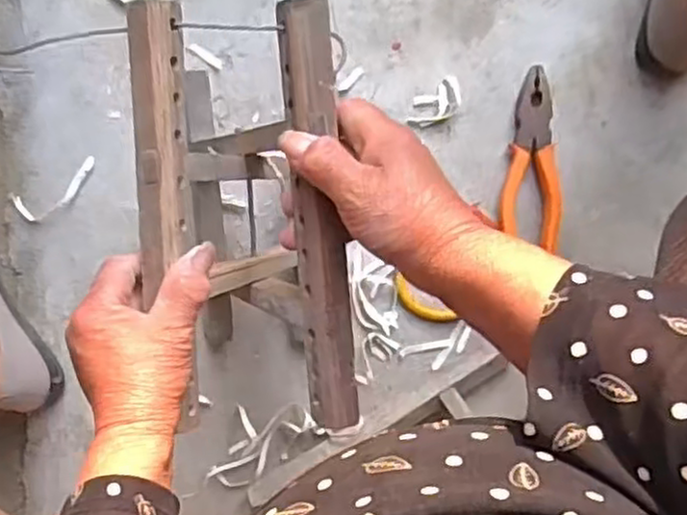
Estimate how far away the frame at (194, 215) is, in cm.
55.7
